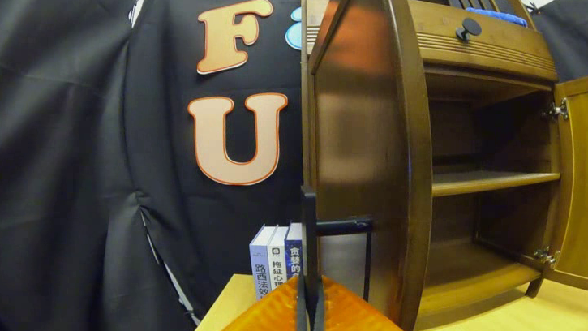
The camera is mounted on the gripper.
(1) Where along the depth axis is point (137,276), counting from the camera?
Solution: 26.9 in.
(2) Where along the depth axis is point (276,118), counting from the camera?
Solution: 29.4 in.
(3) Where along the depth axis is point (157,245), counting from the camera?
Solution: 31.1 in.
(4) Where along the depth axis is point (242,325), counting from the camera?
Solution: 3.4 in.
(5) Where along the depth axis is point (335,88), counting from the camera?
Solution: 9.7 in.
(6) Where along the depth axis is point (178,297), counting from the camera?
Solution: 32.6 in.
